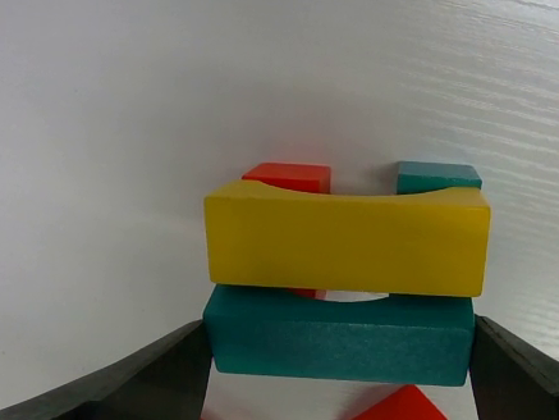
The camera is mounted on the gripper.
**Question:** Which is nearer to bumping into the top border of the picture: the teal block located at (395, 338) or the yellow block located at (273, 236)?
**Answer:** the yellow block

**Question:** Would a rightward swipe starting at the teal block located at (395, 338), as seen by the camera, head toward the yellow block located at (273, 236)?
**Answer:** no

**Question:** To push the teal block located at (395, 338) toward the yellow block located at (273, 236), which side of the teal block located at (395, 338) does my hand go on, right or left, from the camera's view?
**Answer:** right

